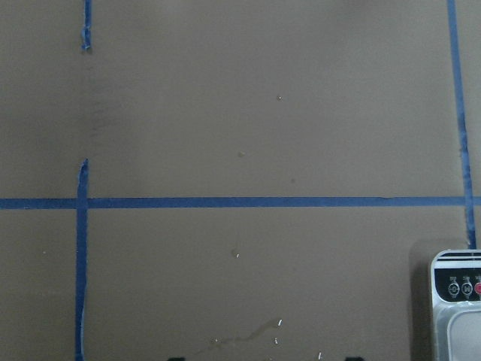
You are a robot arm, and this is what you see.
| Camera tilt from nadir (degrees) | 9° |
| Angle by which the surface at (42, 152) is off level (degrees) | 0° |
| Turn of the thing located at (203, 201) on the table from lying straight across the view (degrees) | 0° |
